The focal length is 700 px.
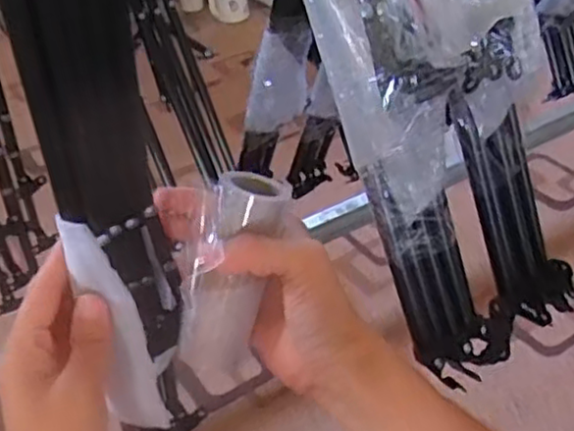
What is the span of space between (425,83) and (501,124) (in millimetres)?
81

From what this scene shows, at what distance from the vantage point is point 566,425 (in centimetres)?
104.6

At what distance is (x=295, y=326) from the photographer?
1.125 ft

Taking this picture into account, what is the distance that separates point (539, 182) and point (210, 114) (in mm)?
1010

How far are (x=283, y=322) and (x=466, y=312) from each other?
0.11 meters

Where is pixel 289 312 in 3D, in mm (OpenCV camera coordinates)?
(1, 48, 345)

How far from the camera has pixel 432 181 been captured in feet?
1.16

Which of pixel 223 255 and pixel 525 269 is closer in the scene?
pixel 223 255

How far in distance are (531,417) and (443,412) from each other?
0.83 m

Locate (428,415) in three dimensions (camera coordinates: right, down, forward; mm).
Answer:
(66, 94, 325)

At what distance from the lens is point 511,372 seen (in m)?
1.11

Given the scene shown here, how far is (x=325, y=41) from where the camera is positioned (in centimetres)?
32.1

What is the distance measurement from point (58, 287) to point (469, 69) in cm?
23.4

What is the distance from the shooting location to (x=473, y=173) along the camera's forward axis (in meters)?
0.38

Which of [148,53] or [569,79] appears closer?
[148,53]

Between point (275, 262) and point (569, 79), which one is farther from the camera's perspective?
point (569, 79)

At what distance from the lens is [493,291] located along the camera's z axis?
1.308 ft

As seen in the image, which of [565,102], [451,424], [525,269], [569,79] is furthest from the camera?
[565,102]

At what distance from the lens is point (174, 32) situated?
2.352 feet

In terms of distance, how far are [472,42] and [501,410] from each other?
872mm

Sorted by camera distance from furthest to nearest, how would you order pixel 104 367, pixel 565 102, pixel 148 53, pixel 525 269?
1. pixel 565 102
2. pixel 148 53
3. pixel 525 269
4. pixel 104 367

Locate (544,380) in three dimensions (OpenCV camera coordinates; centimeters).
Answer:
(40.9, 26.2, 109.7)

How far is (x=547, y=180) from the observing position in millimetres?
1516
